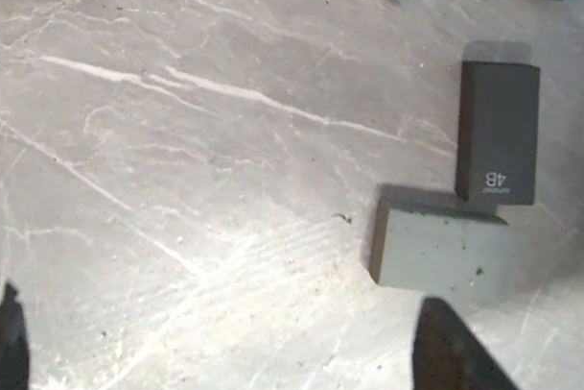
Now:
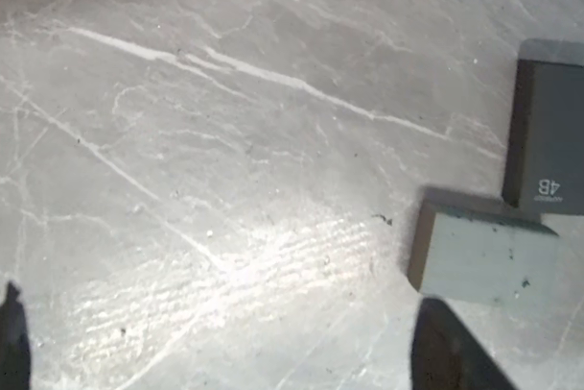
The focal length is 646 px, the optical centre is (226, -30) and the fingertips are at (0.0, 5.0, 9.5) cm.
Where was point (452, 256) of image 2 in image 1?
[407, 249]
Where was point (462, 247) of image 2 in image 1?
[417, 240]
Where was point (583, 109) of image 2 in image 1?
[524, 105]
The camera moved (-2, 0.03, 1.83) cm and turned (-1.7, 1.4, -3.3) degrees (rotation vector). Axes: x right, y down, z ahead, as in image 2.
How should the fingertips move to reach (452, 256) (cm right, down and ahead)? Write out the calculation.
Same point in image 1: (407, 249)
Lens distortion: small
Corrected for the turn = (407, 249) rotated by (1.7, -1.4, 3.3) degrees = (373, 234)
Disparity in x = 373 − 452 = -79 px
Pixels from centre = 373 − 226 = 147 px
Depth = (focal length × move right − pixels from centre × move ahead) ÷ disparity = (646 × (-2) − 147 × 1.83) ÷ (-79) = (-1292 − 269.01) ÷ (-79) = -1561.01 ÷ (-79) = 19.8 cm
Right of the camera ≈ 6.9 cm
Down from the camera ≈ 8.2 cm
From the fingertips = (right, down, depth) − fingertips = (6.9, 8.2, 19.8) − (0.0, 5.0, 9.5) = (6.9, 3.2, 10.3) cm
Between the fingers? no
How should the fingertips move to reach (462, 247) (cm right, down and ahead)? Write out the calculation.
Same point in image 1: (417, 240)
Lens distortion: small
Corrected for the turn = (417, 240) rotated by (1.7, -1.4, 3.3) degrees = (383, 226)
Disparity in x = 383 − 462 = -79 px
Pixels from centre = 383 − 226 = 157 px
Depth = (focal length × move right − pixels from centre × move ahead) ÷ disparity = (646 × (-2) − 157 × 1.83) ÷ (-79) = (-1292 − 287.31) ÷ (-79) = -1579.31 ÷ (-79) = 20.0 cm
Right of the camera ≈ 7.3 cm
Down from the camera ≈ 8.0 cm
From the fingertips = (right, down, depth) − fingertips = (7.3, 8.0, 20.0) − (0.0, 5.0, 9.5) = (7.3, 3.0, 10.5) cm
Between the fingers? no
